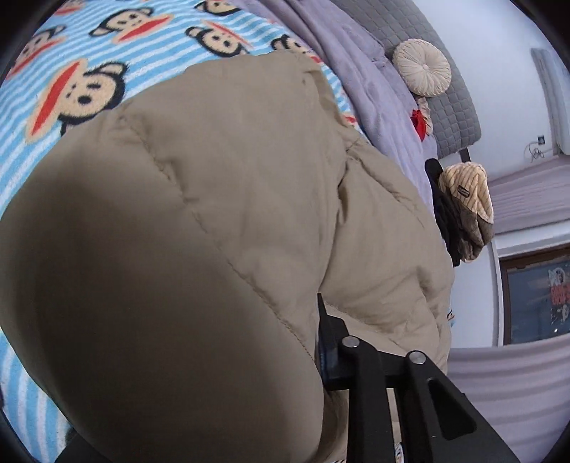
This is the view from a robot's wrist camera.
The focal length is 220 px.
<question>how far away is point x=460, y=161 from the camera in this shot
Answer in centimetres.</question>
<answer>135.7 centimetres.</answer>
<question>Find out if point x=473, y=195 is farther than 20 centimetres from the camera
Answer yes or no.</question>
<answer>Yes.</answer>
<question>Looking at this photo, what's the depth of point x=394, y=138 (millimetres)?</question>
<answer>432 millimetres.</answer>
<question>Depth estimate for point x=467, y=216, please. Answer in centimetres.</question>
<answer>57.2 centimetres.</answer>
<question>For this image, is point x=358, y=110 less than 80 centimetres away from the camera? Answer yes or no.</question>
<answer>Yes.</answer>
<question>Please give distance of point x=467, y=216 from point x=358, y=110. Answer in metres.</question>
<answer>0.569 metres.</answer>
